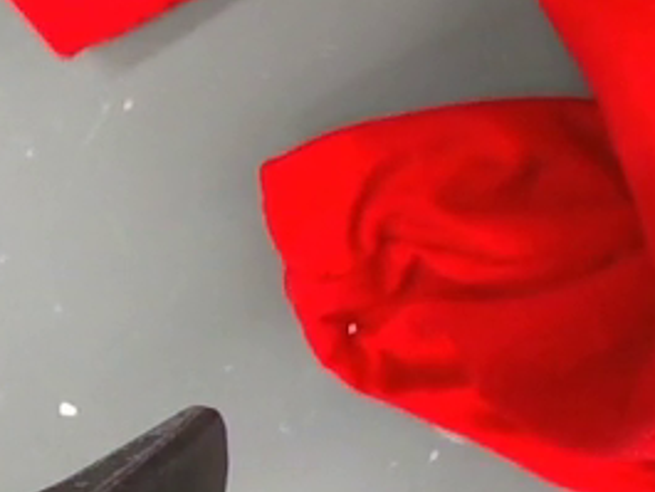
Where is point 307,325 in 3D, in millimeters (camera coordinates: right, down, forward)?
(-3, 16, 199)

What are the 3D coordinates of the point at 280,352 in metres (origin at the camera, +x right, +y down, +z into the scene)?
(-0.009, 0.023, 0.211)

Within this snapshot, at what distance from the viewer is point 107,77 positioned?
0.632ft

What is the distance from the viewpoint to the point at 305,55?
193 mm

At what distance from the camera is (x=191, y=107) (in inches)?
7.68

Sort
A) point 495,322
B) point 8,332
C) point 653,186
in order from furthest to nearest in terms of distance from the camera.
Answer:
1. point 8,332
2. point 495,322
3. point 653,186

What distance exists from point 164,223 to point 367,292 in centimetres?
4.3

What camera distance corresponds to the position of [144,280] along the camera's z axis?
0.673 ft

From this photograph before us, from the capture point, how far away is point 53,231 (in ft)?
0.660

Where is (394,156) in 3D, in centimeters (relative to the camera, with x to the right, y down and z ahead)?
(1.3, -1.7, 18.4)

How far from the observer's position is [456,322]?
0.187 m

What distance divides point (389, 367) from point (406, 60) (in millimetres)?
62

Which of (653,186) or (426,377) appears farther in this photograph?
(426,377)

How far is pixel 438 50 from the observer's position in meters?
0.193

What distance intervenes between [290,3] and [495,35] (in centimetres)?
4.0

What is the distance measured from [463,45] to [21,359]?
110 mm

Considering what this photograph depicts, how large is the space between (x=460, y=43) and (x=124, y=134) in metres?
0.068

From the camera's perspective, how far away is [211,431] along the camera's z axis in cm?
14.2

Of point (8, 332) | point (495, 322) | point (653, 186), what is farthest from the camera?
point (8, 332)

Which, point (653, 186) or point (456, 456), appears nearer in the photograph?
point (653, 186)

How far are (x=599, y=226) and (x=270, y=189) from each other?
64mm

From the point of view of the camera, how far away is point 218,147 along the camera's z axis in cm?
19.7
